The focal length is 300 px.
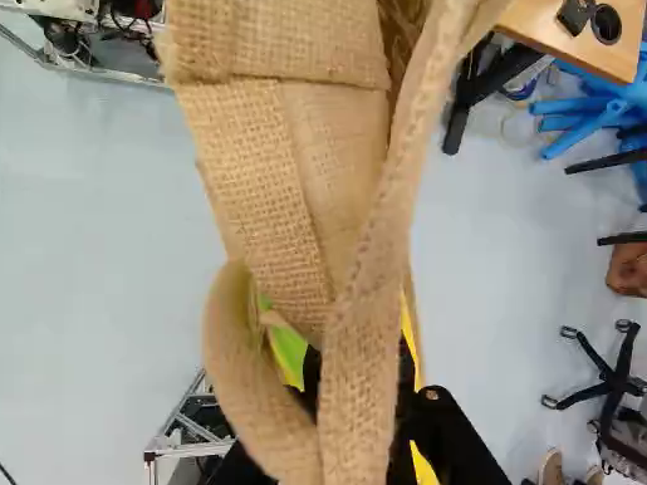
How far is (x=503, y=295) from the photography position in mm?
1352

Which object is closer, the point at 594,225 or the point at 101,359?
the point at 101,359

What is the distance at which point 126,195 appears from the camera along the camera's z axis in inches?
46.25

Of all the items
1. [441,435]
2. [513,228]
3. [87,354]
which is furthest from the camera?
[513,228]

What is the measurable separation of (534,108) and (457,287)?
90.2cm

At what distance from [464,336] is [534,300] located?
0.416 metres

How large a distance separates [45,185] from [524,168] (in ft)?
6.305

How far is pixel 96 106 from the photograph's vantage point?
1158 millimetres

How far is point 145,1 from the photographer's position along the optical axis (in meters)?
0.825

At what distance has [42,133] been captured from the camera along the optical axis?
44.92 inches

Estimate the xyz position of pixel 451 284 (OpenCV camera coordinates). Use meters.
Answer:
(0.585, 0.195, 1.320)

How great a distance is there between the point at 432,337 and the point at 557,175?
100.2 cm

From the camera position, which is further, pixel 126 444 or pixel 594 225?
pixel 594 225

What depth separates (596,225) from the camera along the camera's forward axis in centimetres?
141.3

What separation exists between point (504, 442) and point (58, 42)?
234.8cm

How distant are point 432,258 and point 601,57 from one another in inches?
33.35

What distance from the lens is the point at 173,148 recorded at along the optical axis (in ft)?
3.904

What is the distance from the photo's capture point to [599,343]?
1424 mm

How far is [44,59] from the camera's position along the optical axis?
1050 millimetres

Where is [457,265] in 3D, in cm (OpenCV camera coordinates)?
(61.5, 10.9, 132.4)

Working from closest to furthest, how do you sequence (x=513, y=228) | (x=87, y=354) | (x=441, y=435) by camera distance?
(x=441, y=435) → (x=87, y=354) → (x=513, y=228)

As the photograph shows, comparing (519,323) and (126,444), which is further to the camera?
(519,323)

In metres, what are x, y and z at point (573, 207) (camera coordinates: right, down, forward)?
(1.248, -0.175, 1.396)
